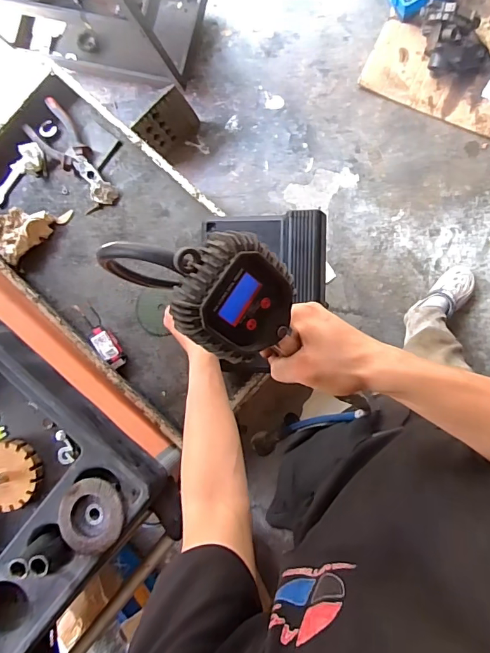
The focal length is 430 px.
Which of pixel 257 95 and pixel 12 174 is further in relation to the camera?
pixel 257 95

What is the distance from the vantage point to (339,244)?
4.333 ft

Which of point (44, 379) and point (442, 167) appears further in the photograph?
point (442, 167)

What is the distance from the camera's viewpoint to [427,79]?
1.233m

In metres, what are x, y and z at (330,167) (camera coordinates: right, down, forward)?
(0.276, -0.512, 1.331)

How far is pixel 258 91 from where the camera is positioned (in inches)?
52.73

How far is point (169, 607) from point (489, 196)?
52.76 inches

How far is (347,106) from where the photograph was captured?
1.305 metres

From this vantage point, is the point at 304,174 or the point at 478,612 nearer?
the point at 478,612

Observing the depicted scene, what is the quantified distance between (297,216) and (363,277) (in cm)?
74.8

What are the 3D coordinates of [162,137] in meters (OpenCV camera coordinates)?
(-0.242, -0.571, 1.282)

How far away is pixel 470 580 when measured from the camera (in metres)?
0.243

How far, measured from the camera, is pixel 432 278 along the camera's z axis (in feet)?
4.196

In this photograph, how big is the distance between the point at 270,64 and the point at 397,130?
1.498 feet

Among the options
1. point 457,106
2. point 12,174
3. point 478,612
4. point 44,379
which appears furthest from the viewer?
point 457,106

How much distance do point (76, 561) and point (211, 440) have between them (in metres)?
0.272

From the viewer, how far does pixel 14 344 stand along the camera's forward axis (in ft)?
2.051

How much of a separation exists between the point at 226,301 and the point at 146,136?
1112 mm

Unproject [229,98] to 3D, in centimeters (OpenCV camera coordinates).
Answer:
(-4.7, -73.8, 135.1)

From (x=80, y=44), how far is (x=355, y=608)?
5.199 feet

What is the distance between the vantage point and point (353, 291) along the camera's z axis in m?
1.319

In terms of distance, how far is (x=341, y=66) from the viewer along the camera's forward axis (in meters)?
1.287

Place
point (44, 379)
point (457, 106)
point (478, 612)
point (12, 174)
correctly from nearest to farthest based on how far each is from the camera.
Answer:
1. point (478, 612)
2. point (44, 379)
3. point (12, 174)
4. point (457, 106)
